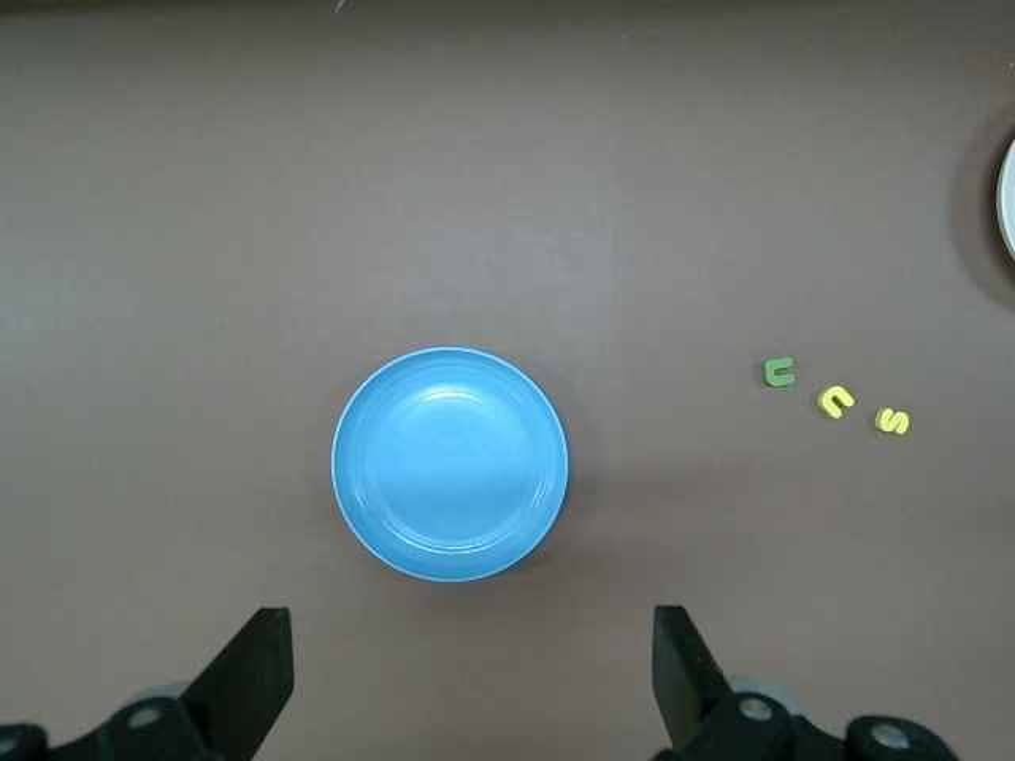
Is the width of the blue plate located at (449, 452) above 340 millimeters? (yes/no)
no
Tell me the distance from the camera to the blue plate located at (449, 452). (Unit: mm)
approx. 529 millimeters
